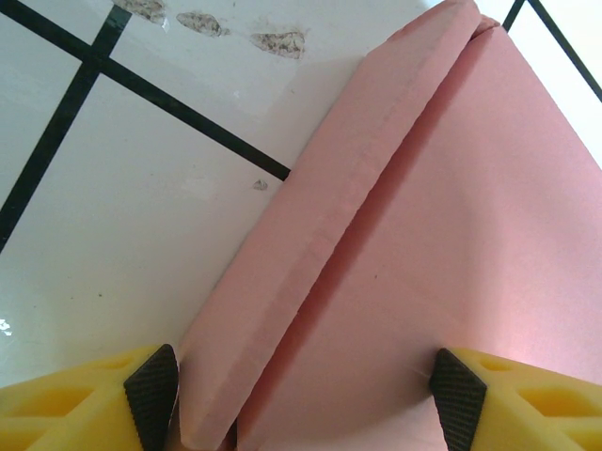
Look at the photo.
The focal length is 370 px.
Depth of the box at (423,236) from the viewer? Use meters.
I'd estimate 0.083 meters.
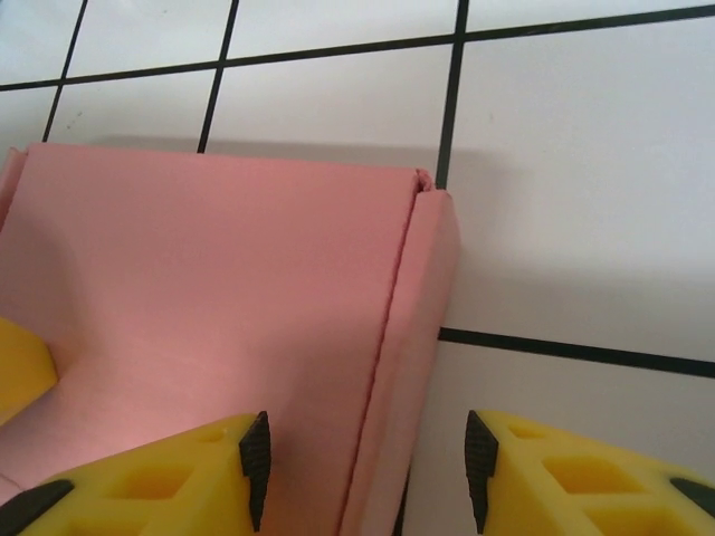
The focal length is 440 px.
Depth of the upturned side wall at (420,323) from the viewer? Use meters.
I'd estimate 0.105 meters.
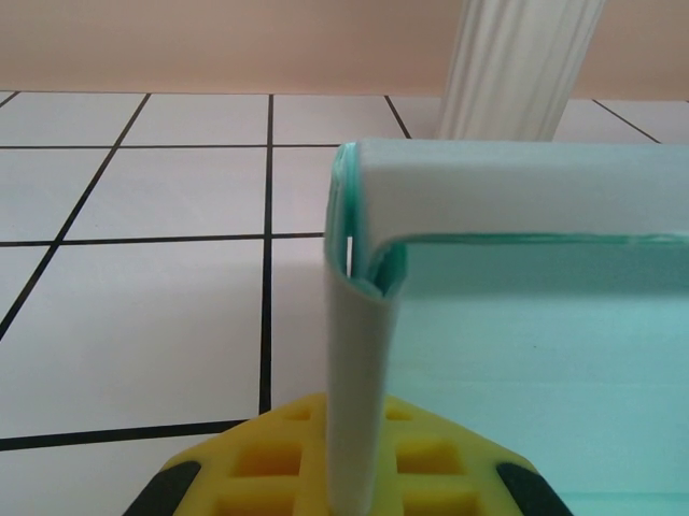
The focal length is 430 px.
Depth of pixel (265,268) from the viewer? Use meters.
I'd estimate 0.195 meters.
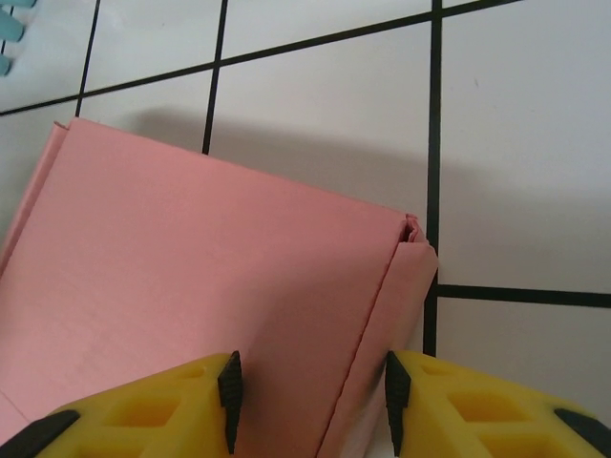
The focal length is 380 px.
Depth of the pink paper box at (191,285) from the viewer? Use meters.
I'd estimate 0.112 meters.
